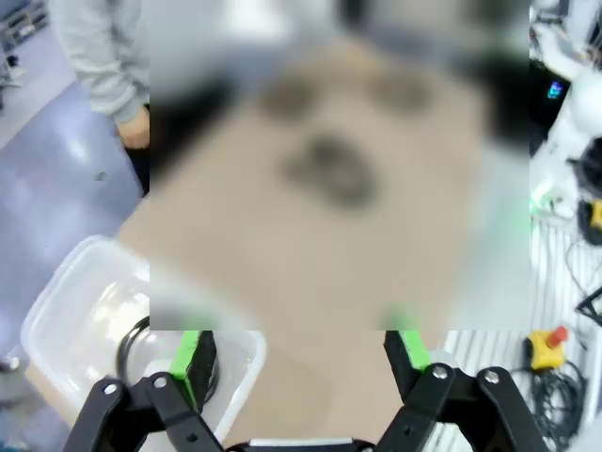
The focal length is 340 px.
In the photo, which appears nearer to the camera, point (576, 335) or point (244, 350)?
point (244, 350)

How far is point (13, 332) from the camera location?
4.320ft

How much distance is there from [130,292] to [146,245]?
9.7 cm

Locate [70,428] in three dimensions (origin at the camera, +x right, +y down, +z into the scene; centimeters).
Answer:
(-102.8, 88.0, 110.4)

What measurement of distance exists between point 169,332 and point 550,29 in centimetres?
243.6

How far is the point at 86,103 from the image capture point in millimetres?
2354

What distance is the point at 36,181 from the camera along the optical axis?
187.5 centimetres

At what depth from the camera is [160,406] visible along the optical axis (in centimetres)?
8.4

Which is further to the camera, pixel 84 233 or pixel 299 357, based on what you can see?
pixel 84 233

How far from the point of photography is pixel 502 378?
8.9 cm

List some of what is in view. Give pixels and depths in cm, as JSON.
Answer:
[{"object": "bin", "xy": [84, 329], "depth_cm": 46.9}]

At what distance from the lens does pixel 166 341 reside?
476mm

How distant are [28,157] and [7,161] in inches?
10.99

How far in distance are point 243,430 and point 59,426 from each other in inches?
53.95

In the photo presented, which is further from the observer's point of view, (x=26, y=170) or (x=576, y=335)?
(x=26, y=170)

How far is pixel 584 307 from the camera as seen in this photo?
565 mm

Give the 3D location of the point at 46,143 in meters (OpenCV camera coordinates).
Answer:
(-1.968, -0.697, 2.088)

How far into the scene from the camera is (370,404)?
43.3 cm
